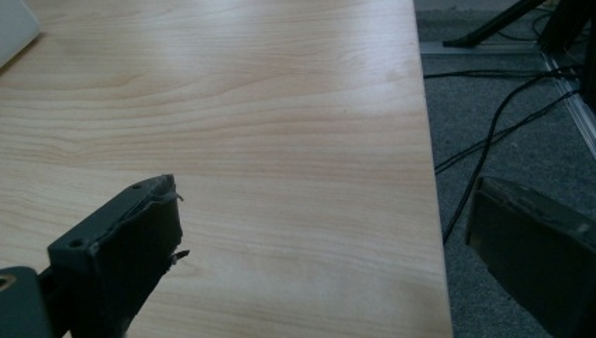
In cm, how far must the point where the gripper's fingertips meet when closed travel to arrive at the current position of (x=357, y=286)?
4.2

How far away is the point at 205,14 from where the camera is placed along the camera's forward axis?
10.51 inches

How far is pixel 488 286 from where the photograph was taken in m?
0.68

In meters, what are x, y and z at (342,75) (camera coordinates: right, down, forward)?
(0.029, -0.060, 0.195)

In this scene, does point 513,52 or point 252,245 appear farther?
point 513,52

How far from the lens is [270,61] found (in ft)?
0.70

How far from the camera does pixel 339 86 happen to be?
189 millimetres

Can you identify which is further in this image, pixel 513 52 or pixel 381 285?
pixel 513 52

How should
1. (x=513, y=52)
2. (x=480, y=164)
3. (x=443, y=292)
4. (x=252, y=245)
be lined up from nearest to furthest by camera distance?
(x=443, y=292) → (x=252, y=245) → (x=480, y=164) → (x=513, y=52)

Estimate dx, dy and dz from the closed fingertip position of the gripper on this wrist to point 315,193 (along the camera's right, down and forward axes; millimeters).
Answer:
(0, 5, 33)

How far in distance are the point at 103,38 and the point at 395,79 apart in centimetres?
24.9

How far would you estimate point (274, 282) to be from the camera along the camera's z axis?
0.12m

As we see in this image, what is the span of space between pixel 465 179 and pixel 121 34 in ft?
2.90

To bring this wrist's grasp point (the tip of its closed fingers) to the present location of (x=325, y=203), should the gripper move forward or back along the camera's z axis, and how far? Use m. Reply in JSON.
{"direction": "forward", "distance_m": 0.029}

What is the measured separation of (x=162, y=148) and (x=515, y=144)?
103.5 cm

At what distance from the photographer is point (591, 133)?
88.2 cm

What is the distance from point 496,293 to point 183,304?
0.76 metres

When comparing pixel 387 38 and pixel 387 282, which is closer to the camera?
pixel 387 282

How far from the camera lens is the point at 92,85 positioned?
0.731 ft

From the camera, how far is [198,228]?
0.14m

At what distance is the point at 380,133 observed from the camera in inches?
6.42

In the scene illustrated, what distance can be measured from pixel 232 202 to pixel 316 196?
1.60 inches

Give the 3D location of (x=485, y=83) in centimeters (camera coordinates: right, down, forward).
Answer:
(66.6, -30.0, 107.4)

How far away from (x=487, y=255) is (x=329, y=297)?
5.8 cm

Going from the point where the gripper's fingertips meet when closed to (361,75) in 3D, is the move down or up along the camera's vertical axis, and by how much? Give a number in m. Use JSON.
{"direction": "up", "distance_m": 0.065}

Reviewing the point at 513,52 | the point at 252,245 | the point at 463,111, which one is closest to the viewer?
the point at 252,245

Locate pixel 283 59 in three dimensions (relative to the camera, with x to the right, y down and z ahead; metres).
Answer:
(-0.010, -0.076, 0.212)
